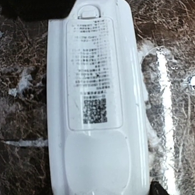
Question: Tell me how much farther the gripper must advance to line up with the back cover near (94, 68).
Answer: About 2.0 cm

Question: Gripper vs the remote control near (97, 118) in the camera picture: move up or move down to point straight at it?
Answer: Up

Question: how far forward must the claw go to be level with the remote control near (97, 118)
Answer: About 0.8 cm

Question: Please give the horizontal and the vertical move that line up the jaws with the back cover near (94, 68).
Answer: 0.4 cm to the left, then 6.2 cm up

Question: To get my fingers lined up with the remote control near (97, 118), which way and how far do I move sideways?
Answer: 0.3 cm to the left

